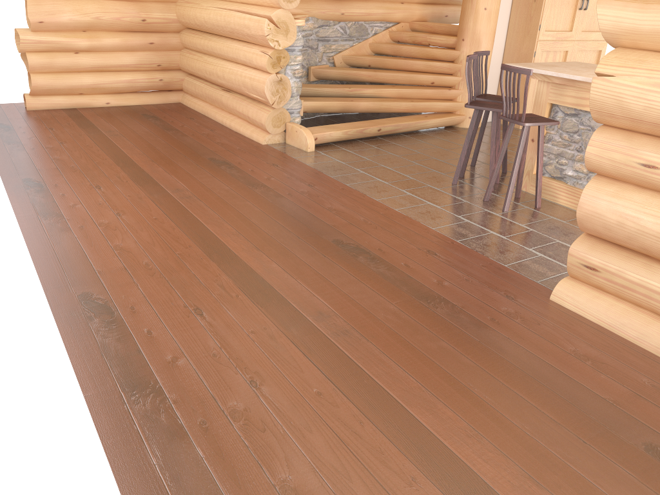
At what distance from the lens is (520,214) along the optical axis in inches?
214

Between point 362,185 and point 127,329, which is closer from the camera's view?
point 127,329

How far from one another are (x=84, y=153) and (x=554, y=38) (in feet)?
22.6

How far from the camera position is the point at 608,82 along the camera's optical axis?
3.35 m

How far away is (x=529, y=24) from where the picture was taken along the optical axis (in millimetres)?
8533

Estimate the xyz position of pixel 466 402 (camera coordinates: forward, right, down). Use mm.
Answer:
(2879, 690, 781)

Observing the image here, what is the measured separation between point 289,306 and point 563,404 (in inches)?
66.4

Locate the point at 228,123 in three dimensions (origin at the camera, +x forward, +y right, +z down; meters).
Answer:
(8.09, -1.44, -1.76)

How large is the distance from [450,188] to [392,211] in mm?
1042

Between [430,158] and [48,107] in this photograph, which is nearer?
[430,158]

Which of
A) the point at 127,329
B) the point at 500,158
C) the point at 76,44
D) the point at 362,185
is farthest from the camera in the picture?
the point at 76,44

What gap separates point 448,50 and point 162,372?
7.23 meters

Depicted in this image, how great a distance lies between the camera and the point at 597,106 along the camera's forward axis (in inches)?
136

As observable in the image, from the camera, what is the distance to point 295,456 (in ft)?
8.17

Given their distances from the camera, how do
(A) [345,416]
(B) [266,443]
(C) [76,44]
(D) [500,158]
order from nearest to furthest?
(B) [266,443]
(A) [345,416]
(D) [500,158]
(C) [76,44]

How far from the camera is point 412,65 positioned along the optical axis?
8.78 meters

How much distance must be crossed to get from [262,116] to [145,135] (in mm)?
1580

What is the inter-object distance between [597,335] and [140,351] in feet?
8.91

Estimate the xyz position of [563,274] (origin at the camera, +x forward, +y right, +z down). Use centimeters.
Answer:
(429, 175, 20)

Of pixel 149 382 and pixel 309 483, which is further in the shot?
pixel 149 382

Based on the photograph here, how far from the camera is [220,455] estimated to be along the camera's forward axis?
97.5 inches

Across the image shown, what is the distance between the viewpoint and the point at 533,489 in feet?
7.84

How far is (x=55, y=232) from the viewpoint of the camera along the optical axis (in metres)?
4.52
